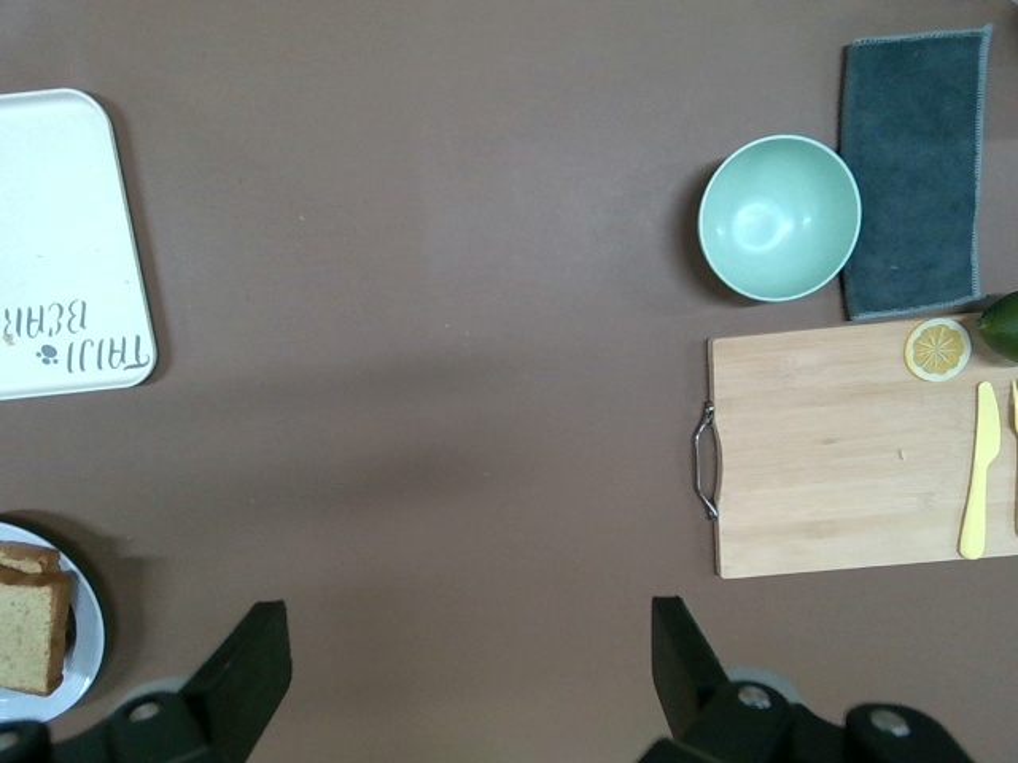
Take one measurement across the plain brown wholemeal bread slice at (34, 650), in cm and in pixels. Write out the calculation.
Physical span ≈ 11.6 cm
Endpoints: (34, 574), (34, 693)
Apparent span = 693 − 574 = 119 px
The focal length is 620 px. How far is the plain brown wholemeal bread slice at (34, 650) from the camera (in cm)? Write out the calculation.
Distance = focal length × physical span ÷ apparent span = 620 × 11.6 ÷ 119 = 60.4 cm
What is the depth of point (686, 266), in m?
0.560
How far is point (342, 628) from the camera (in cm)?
62.1
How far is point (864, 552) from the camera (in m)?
0.591
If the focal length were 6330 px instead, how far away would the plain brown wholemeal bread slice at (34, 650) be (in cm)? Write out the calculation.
Distance = focal length × physical span ÷ apparent span = 6330 × 11.6 ÷ 119 = 617.0 cm
